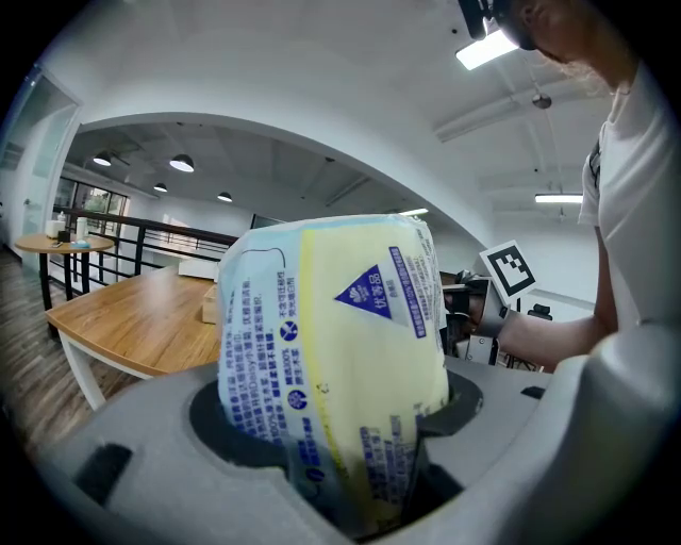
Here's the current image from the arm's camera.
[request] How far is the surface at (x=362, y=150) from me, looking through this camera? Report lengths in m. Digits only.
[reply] 1.560
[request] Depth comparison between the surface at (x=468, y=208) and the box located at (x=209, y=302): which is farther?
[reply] surface at (x=468, y=208)
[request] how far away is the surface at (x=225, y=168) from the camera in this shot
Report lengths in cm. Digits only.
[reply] 452.8
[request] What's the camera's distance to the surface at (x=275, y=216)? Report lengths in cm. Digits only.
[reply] 627.9
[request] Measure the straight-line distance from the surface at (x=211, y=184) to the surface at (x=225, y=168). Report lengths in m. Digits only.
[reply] 0.920
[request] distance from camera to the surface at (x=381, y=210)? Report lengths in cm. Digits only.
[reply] 594.6
